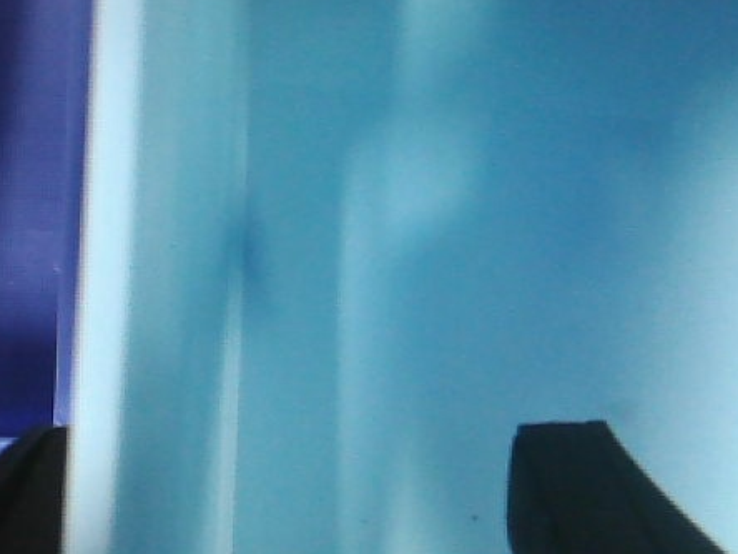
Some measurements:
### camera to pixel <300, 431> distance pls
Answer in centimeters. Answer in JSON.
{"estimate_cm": 19.6}

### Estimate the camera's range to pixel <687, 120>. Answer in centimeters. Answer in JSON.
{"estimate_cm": 19.4}

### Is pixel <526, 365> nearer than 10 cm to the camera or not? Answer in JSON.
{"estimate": false}

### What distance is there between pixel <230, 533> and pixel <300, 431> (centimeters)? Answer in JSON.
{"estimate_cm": 2.9}

